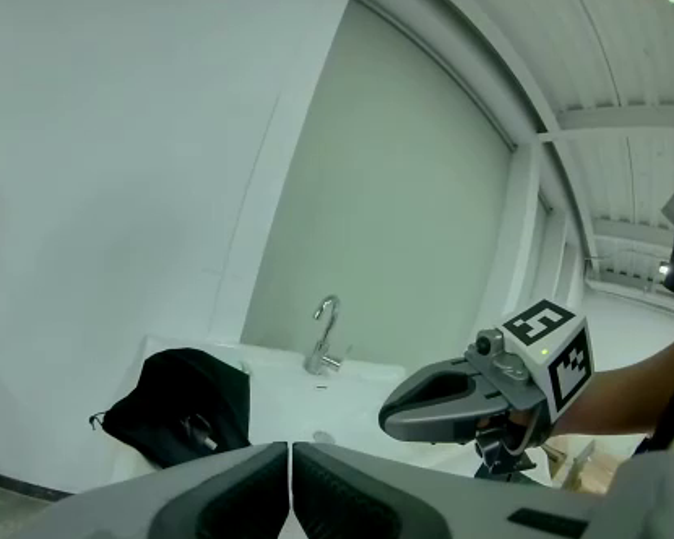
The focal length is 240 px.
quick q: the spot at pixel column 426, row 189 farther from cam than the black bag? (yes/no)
Yes
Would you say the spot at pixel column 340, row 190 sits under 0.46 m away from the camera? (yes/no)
No
